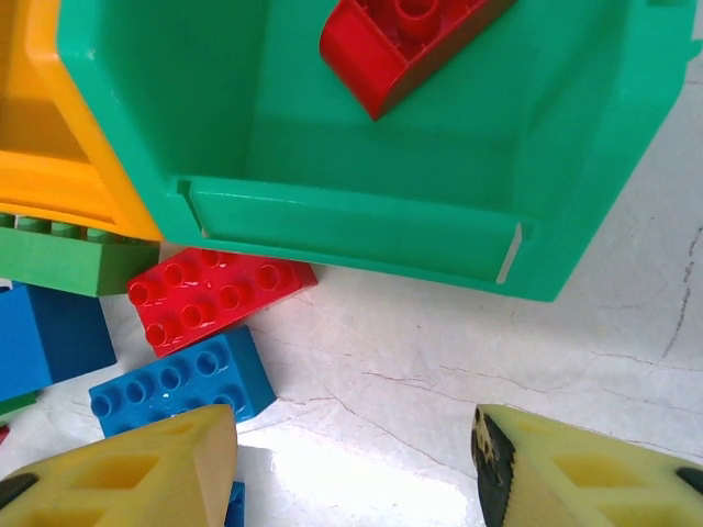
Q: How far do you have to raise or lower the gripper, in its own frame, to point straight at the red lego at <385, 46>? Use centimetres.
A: It's 7.4 centimetres up.
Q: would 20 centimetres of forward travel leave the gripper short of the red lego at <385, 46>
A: nope
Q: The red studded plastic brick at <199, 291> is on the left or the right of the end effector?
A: Should be left.
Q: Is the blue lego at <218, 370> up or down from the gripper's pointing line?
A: Move down.
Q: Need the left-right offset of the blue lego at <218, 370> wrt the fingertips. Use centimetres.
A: That's 4.7 centimetres left.
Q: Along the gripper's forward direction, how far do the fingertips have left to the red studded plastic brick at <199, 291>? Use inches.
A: Approx. 2.7 inches.
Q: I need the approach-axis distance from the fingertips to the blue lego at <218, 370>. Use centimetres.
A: 5.1 centimetres ahead.
